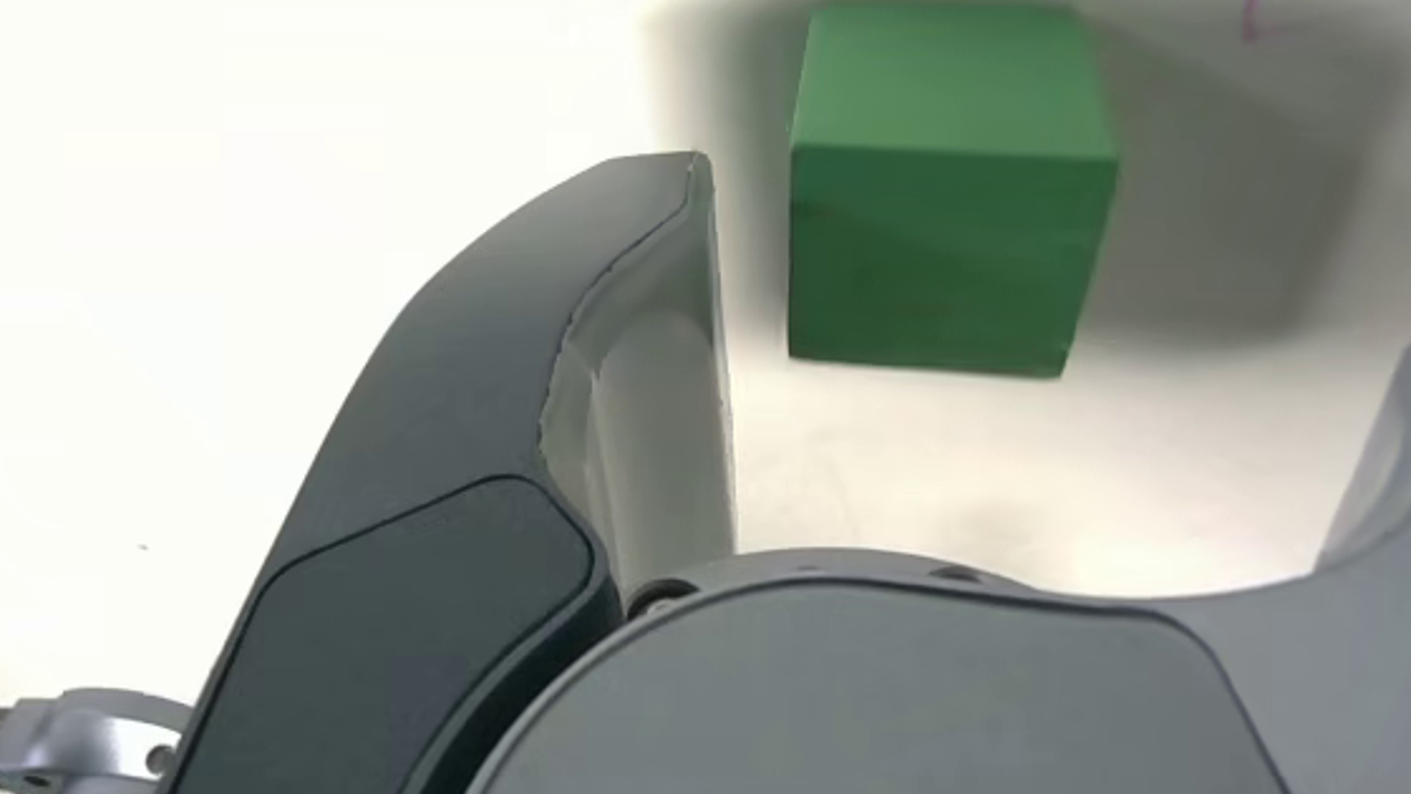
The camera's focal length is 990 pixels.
- how far away is the green cube from the camera in this shot
- 12.0 cm
- Is the green cube's width bigger than 2 cm? True or false?
- True
